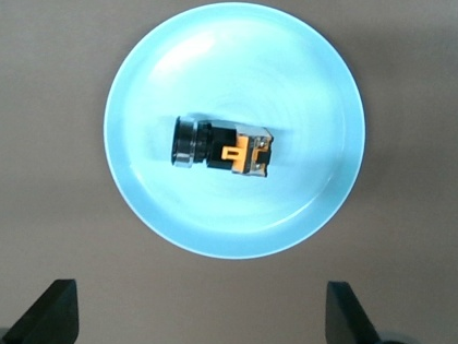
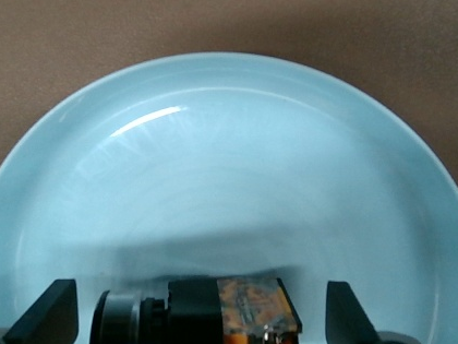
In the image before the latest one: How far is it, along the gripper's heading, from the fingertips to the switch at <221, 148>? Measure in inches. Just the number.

4.8

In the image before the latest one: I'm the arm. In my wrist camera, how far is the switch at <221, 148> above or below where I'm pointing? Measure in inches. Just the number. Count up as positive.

1.9

